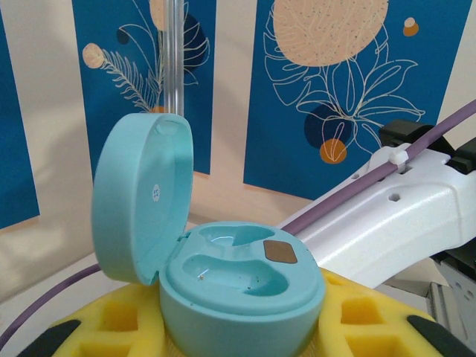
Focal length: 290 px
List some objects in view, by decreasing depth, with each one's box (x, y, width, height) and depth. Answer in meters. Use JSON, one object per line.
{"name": "metal pole", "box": [163, 0, 21, 116], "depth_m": 0.775}
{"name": "blue floral poster", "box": [73, 0, 143, 174], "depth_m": 0.666}
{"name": "blue floral poster", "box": [244, 0, 228, 199], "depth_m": 0.650}
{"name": "blue floral poster", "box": [0, 13, 39, 216], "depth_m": 0.542}

